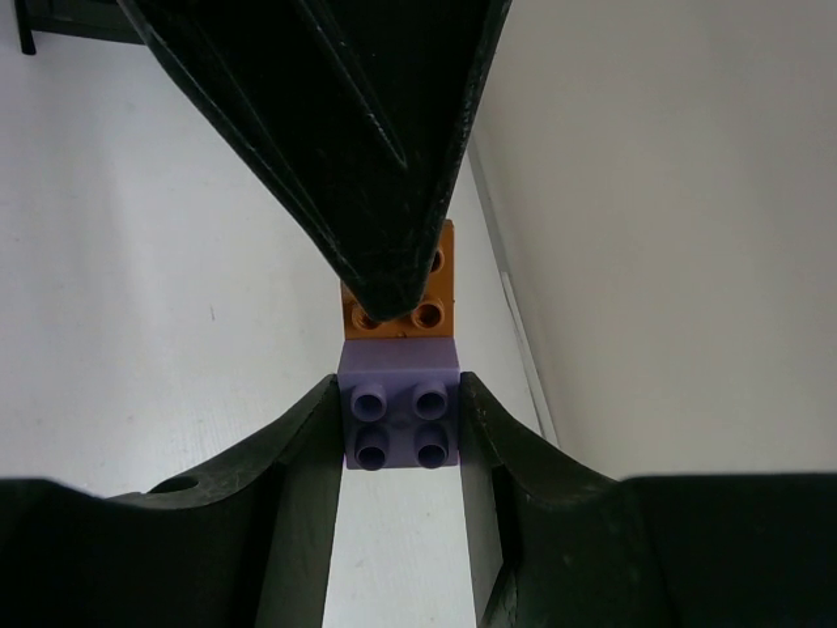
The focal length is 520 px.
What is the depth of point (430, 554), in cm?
40.2
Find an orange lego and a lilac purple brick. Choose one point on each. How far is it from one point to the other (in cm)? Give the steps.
Orange lego: pixel (432, 319), depth ≈ 14.9 cm
Lilac purple brick: pixel (399, 385), depth ≈ 13.4 cm
Gap across the image ≈ 1.9 cm
Depth gap = 14.9 − 13.4 = 1.5 cm
Total distance = √(gap across the image² + depth gap²) = √(1.9² + 1.5²) = 2.4 cm
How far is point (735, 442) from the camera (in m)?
0.39
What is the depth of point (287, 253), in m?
0.39
